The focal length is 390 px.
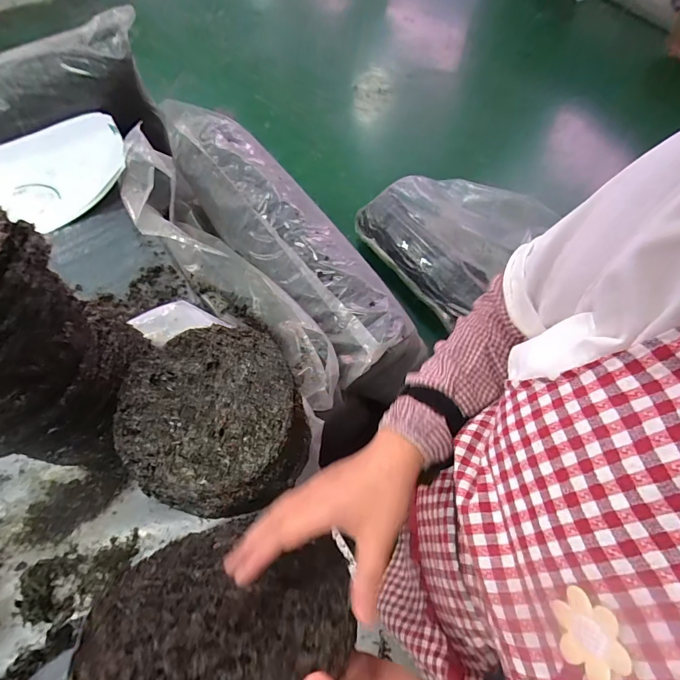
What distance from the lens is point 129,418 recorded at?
437 mm

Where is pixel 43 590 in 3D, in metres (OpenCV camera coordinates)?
(-0.368, 0.312, 0.482)

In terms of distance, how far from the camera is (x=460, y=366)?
1.223 ft

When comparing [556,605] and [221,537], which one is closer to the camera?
[556,605]

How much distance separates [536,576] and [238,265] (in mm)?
700

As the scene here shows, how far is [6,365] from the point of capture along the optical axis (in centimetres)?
36.4

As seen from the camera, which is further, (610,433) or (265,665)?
(265,665)

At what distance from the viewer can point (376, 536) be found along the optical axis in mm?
306

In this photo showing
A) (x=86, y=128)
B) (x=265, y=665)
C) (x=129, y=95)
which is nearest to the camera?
(x=265, y=665)

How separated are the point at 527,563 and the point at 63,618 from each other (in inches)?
21.75

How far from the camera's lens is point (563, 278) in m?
0.300

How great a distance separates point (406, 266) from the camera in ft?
4.810

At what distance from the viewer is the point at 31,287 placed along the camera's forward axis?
14.62 inches

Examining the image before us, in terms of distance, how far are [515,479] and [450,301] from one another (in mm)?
1203

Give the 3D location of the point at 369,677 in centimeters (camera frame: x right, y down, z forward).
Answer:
(2.3, 26.1, 30.0)

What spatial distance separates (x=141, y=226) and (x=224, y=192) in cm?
18.2

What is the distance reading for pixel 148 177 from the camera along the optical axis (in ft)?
2.626

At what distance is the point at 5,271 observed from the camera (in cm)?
35.5

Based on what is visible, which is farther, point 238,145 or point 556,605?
point 238,145

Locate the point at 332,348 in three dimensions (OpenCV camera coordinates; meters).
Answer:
(-0.013, 0.015, 0.672)

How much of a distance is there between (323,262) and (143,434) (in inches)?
16.85

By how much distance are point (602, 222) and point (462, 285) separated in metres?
1.152

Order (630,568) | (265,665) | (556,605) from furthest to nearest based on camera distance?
(265,665), (556,605), (630,568)
